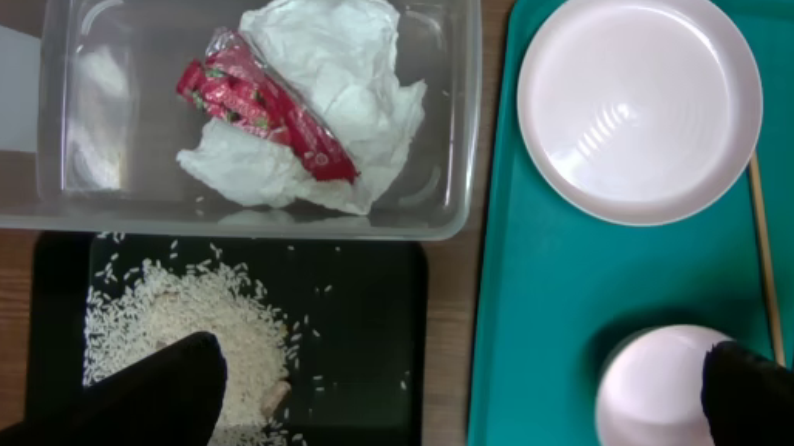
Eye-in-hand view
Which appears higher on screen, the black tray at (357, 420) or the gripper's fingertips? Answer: the gripper's fingertips
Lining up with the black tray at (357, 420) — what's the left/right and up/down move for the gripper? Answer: left by 83 mm / down by 259 mm
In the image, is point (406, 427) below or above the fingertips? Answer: below
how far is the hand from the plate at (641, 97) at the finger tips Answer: ~343 mm
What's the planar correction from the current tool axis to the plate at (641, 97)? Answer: right by 137 mm / down by 40 mm
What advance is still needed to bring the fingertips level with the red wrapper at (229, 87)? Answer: ~268 mm
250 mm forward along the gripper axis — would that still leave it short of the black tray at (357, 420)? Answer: no
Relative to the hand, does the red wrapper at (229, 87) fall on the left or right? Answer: left
